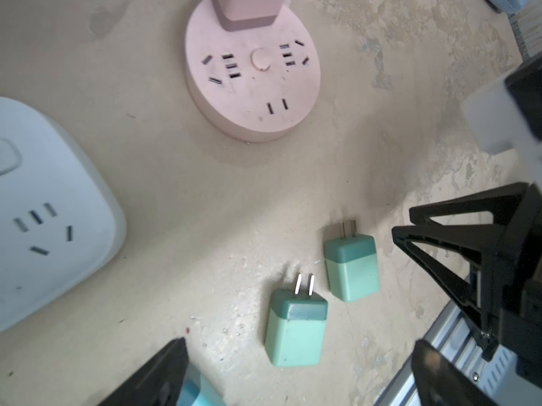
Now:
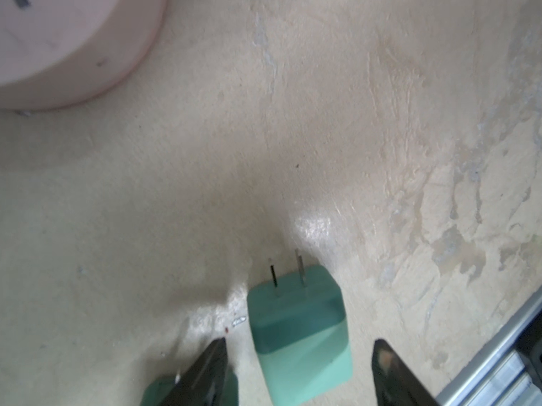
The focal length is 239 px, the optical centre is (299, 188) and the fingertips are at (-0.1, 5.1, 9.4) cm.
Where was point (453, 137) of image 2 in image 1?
[415, 177]
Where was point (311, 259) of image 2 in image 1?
[358, 223]
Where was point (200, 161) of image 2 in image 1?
[309, 172]
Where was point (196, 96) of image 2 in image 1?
[309, 144]
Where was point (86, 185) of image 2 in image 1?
[263, 177]
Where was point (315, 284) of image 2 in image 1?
[361, 235]
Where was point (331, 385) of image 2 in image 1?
[369, 290]
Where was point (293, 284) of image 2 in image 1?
[350, 236]
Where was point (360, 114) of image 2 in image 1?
[374, 160]
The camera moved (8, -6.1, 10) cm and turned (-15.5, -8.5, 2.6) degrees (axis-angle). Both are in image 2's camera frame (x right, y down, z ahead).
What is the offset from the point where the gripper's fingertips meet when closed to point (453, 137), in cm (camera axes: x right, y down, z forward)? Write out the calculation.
Match in image 1: (415, 177)
Lens distortion: small
Without the rotation = (415, 177) rotated by (15.5, 8.5, -2.6) degrees = (469, 98)
Shift in y = 98 - 137 = -39 px
Pixels from centre = 98 - 188 = -90 px
Depth = (focal length × move down - pixels from centre × move ahead) / shift = (239 × (-6.1) - (-90) × 10) / (-39) = (-1457.9 - (-900)) / (-39) = -557.9 / (-39) = 14.3 cm
Right of the camera ≈ 9.2 cm
Down from the camera ≈ -2.9 cm
Offset = (right, down, depth) - fingertips = (9.2, -2.9, 14.3) - (-0.1, 5.1, 9.4) = (9.3, -8.0, 4.9) cm
Is that point where the fingertips would close? no
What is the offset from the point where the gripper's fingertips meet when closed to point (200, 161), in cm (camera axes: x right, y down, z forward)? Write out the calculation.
Match in image 1: (309, 172)
Lens distortion: small
Without the rotation = (309, 172) rotated by (15.5, 8.5, -2.6) degrees = (345, 102)
Shift in x = 345 - 200 = 145 px
Pixels from centre = 345 - 299 = 46 px
Depth = (focal length × move right - pixels from centre × move ahead) / shift = (239 × 8 - 46 × 10) / 145 = (1912 - 460) / 145 = 1452 / 145 = 10.0 cm
Right of the camera = (x - centre x) × depth / focal length = (200 - 299) × 10.0 / 239 = -4.1 cm
Down from the camera = (y - centre y) × depth / focal length = (161 - 188) × 10.0 / 239 = -1.1 cm
Offset = (right, down, depth) - fingertips = (-4.1, -1.1, 10.0) - (-0.1, 5.1, 9.4) = (-4.0, -6.2, 0.6) cm
Is that point where the fingertips would close? no
